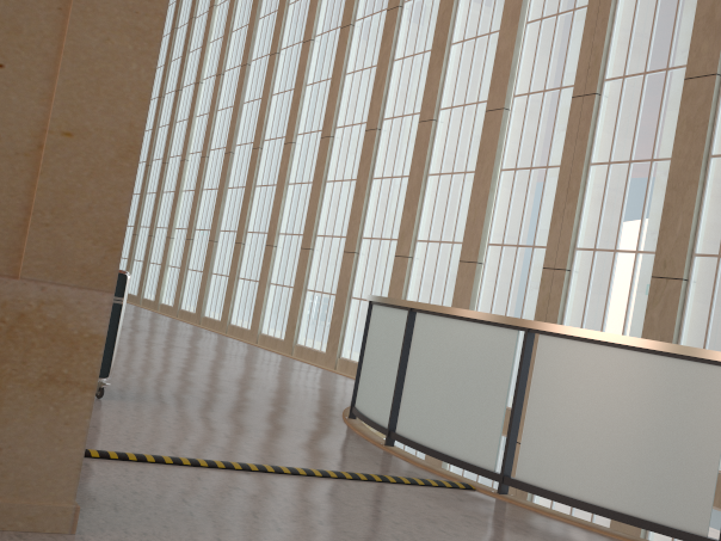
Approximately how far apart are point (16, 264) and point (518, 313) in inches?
644

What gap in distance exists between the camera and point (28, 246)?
20.6ft

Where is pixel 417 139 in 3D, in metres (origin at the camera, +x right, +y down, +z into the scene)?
(1.46, -3.37, 27.05)

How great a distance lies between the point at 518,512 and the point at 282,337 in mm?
24218

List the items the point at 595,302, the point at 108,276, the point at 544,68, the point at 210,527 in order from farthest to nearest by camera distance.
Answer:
1. the point at 544,68
2. the point at 595,302
3. the point at 210,527
4. the point at 108,276

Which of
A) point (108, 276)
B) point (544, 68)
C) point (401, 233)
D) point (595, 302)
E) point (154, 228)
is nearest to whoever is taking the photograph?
point (108, 276)

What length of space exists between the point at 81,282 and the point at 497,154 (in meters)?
17.8

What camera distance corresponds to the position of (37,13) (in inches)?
247

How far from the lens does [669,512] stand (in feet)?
29.4

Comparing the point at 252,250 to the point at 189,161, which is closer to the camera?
the point at 252,250

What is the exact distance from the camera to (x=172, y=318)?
35.8 m

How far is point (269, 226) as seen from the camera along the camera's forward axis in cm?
3596

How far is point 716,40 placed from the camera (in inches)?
688

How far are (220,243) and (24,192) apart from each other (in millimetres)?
34953

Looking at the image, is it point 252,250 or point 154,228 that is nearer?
point 252,250

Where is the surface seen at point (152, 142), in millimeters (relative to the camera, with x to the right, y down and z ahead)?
(-10345, -6374, 53577)

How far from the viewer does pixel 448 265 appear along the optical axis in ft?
81.2

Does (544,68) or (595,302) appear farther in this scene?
(544,68)

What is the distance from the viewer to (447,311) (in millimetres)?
11640

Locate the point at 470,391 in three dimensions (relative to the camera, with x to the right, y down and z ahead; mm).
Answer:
(1164, 1269, 11070)

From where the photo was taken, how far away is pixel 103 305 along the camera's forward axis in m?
6.48

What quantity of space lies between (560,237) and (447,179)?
18.0 feet

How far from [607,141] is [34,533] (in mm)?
15727
